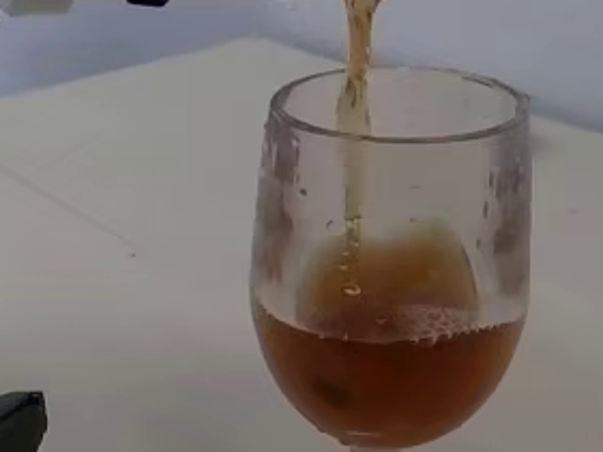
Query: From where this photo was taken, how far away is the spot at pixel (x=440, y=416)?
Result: About 8.1 inches.
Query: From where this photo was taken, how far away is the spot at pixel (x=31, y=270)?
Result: About 18.6 inches.
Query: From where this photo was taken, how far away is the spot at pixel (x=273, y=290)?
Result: About 8.1 inches.
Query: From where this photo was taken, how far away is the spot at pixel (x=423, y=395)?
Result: About 7.8 inches.
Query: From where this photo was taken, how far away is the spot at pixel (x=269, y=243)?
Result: About 8.0 inches.
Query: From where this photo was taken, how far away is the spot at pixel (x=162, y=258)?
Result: About 19.2 inches.
